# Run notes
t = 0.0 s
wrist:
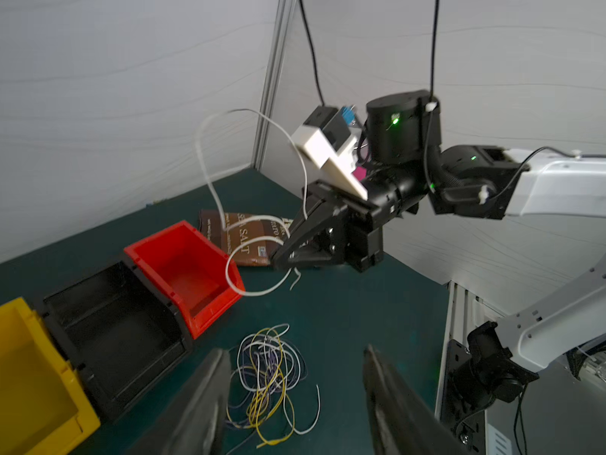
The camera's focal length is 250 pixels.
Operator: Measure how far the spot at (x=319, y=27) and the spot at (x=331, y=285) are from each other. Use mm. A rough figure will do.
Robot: 627 mm.
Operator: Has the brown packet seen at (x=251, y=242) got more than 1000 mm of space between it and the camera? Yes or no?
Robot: No.
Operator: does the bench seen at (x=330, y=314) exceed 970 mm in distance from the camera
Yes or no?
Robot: No.
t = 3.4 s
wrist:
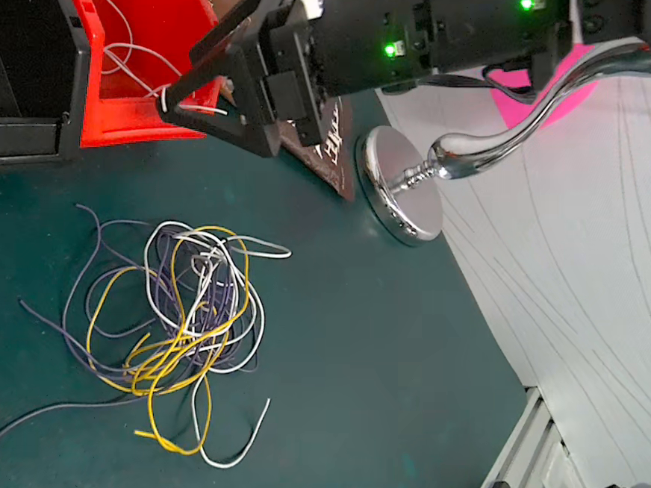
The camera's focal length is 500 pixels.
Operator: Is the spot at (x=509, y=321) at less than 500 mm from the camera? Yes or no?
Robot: No.
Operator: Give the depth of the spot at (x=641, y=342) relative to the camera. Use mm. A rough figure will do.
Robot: 707 mm.
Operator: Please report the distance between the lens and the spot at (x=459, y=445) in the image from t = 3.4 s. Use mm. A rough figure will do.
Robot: 564 mm.
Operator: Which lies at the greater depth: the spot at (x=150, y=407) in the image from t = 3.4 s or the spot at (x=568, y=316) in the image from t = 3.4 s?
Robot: The spot at (x=568, y=316) in the image from t = 3.4 s.
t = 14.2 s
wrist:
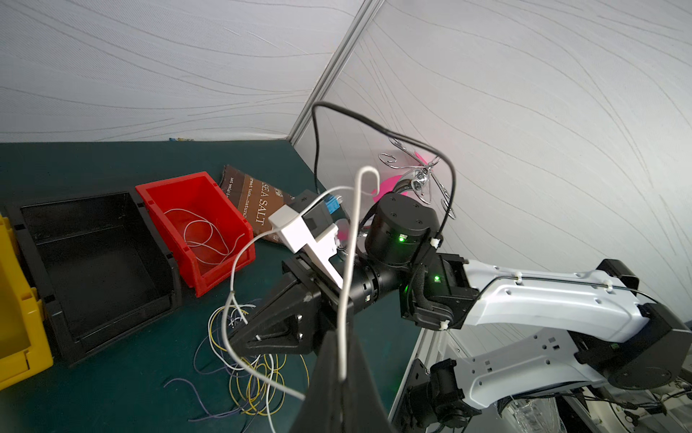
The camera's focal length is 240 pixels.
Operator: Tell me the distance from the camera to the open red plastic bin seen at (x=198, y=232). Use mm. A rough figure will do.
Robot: 459 mm.
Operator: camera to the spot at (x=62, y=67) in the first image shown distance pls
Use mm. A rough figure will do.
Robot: 380 mm.
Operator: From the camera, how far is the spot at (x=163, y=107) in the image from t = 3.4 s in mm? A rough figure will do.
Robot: 274 mm.
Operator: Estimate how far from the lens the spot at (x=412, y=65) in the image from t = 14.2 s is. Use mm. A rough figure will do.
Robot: 662 mm.
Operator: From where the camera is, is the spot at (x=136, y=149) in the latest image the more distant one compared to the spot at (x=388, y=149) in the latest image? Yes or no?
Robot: No.
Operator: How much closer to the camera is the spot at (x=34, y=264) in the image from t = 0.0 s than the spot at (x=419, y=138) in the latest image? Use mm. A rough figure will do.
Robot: 256 mm.
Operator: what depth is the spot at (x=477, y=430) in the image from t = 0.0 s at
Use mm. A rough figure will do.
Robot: 442 mm.
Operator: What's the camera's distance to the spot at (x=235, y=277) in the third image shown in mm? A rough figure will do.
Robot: 455 mm.
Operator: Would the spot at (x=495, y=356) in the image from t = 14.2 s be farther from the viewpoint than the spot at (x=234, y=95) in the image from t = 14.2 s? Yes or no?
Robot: No.
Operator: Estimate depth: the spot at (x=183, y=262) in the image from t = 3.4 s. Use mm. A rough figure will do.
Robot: 353 mm.
